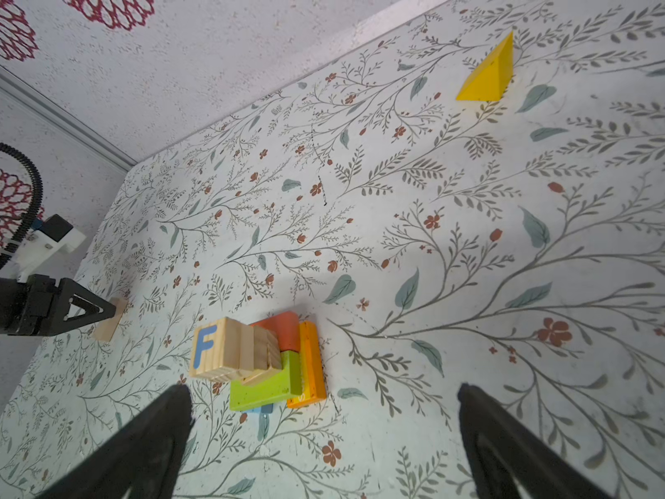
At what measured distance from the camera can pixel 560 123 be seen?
21.8cm

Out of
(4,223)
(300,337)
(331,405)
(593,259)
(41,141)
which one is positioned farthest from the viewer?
(41,141)

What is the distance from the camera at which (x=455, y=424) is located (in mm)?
175

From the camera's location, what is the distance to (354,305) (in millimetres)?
241

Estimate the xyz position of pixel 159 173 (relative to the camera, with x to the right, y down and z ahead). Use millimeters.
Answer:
(-375, -155, 591)

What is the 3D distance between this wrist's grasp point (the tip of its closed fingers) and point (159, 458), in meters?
0.050

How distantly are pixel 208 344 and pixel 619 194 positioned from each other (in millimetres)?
279

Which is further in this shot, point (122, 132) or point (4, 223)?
point (122, 132)

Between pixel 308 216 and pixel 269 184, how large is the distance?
9.8cm

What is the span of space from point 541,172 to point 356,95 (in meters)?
0.239

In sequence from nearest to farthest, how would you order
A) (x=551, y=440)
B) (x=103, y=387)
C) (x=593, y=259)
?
1. (x=551, y=440)
2. (x=593, y=259)
3. (x=103, y=387)

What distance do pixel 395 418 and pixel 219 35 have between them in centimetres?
57.2

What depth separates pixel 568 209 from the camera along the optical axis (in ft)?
0.631

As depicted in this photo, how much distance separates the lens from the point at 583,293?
0.560 feet

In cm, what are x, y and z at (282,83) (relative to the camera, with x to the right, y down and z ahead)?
(-9.4, -29.2, 51.4)

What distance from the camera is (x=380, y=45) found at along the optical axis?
1.257ft

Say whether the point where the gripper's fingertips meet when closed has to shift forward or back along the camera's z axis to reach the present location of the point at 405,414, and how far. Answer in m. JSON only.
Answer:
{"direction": "forward", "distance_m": 0.095}

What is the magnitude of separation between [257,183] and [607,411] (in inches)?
15.13

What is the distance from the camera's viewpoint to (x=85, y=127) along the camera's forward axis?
0.664m

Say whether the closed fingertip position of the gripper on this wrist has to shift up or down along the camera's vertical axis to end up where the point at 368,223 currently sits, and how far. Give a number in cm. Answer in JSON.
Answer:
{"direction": "up", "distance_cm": 7.2}

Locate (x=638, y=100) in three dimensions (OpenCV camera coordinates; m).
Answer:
(0.215, -0.098, 0.198)

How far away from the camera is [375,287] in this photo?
0.238m

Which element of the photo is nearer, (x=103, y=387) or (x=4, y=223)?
(x=103, y=387)

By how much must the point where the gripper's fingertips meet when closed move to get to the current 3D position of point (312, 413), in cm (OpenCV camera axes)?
(-1.2, 7.1, 12.5)

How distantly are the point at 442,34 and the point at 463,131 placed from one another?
15.4 centimetres

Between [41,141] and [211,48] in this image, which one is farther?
[41,141]

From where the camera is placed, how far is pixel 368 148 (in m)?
0.311
